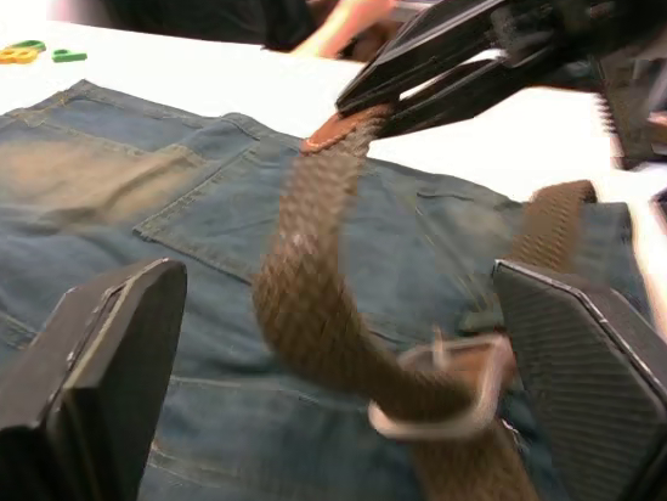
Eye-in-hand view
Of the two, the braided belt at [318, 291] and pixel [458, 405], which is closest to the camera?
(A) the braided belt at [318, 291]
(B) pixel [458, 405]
(A)
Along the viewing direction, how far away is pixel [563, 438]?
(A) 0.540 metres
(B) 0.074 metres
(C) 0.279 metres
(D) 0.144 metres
(B)
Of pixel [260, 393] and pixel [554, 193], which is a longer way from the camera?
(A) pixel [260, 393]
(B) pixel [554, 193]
(B)
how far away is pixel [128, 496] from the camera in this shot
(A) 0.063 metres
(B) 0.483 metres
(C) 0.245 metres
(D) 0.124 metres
(A)
